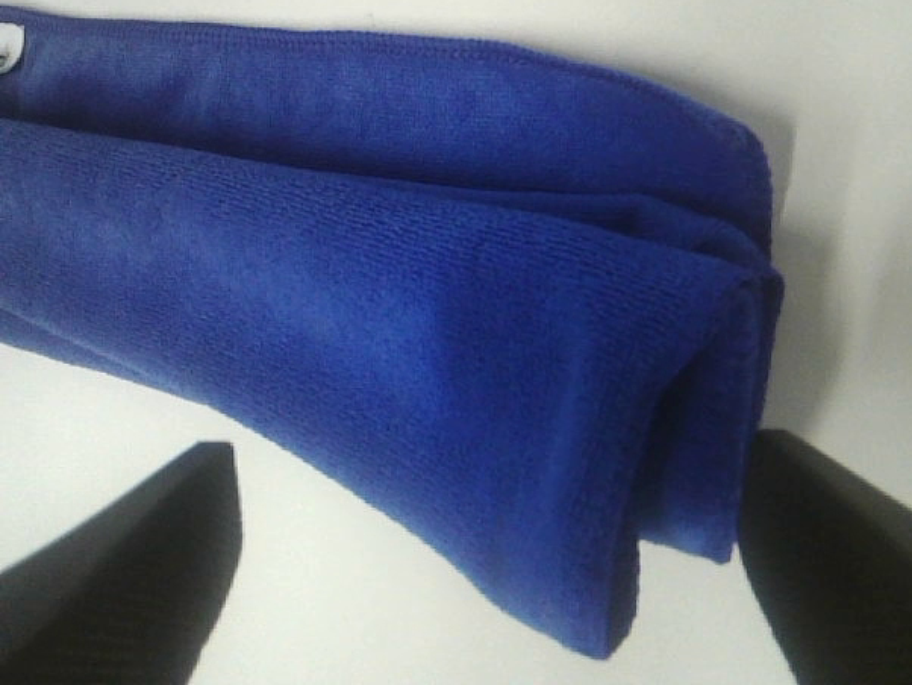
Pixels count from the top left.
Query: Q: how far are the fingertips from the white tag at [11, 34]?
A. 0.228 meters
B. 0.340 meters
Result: A.
